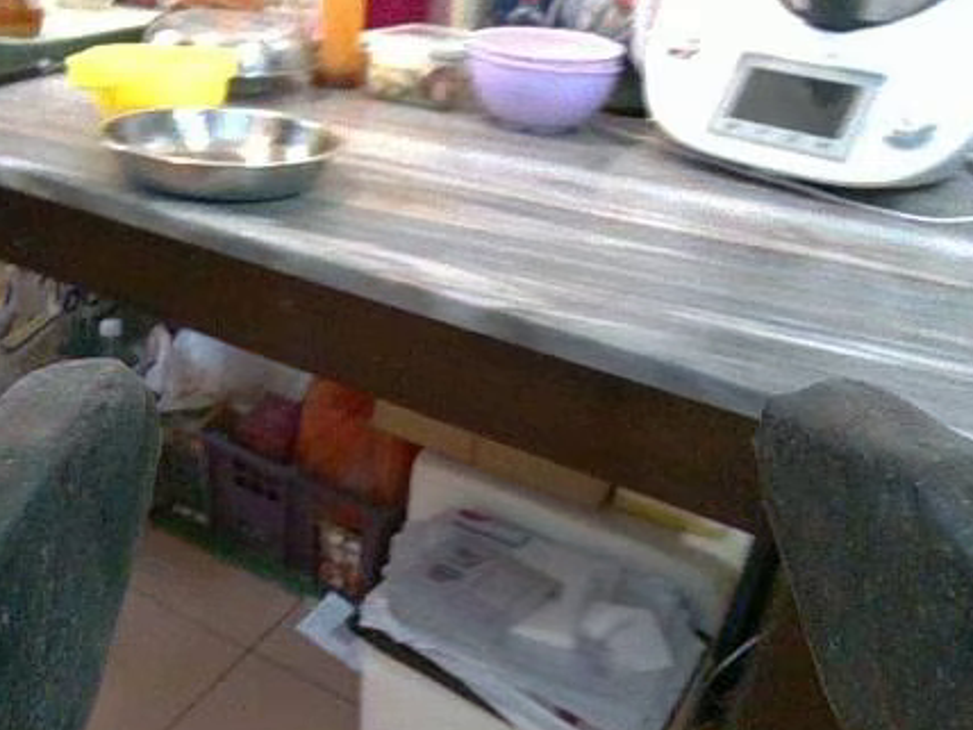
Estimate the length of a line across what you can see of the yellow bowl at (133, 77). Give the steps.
True size ≈ 12.0 cm
Edges: (74, 84), (235, 67)
Size in pixels = sqrt((235 - 74)^2 + (84 - 67)^2) = 162 px
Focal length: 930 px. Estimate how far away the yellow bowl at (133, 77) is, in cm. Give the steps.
Distance = focal length * true size / size in pixels = 930 * 12.0 / 162 = 68.9 cm
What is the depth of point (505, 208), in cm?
63.1
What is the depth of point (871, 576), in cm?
8.0
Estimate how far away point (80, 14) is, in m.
1.077
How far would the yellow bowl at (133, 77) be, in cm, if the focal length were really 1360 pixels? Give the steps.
Distance = focal length * true size / size in pixels = 1360 * 12.0 / 162 = 100.7 cm
